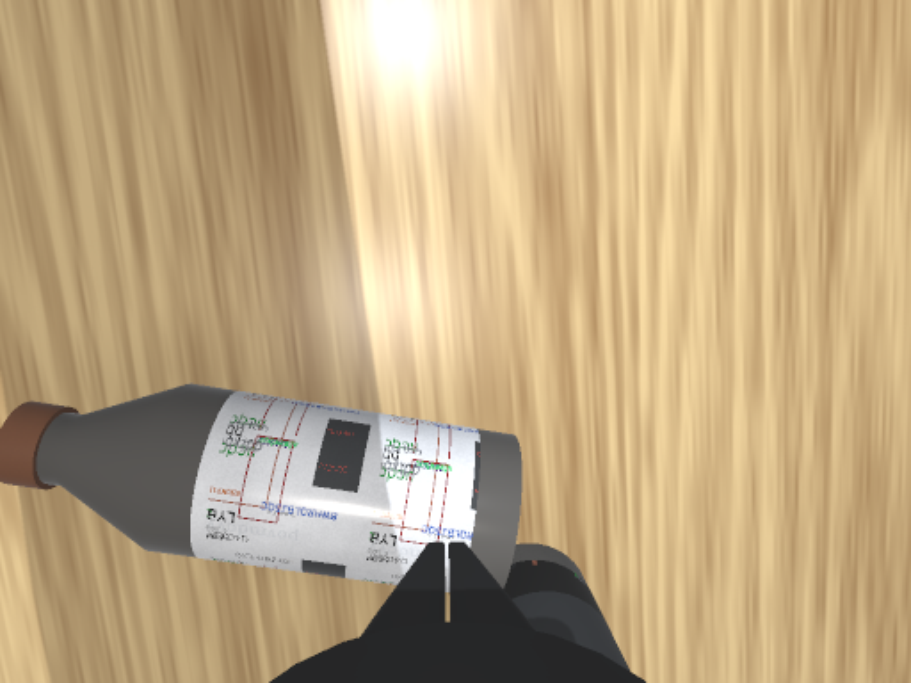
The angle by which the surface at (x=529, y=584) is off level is 90°.
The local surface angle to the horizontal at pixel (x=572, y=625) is 90°.
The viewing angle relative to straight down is 9°.
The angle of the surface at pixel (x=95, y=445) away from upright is 51°.
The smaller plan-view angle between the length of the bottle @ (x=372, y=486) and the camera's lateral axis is 10°.
